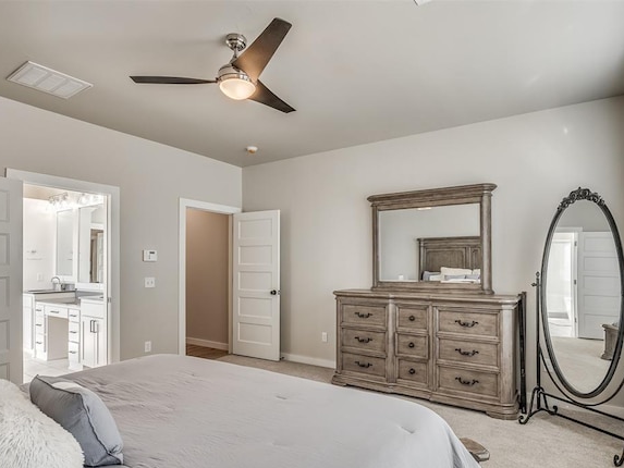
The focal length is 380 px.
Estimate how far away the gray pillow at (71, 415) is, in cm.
112.2
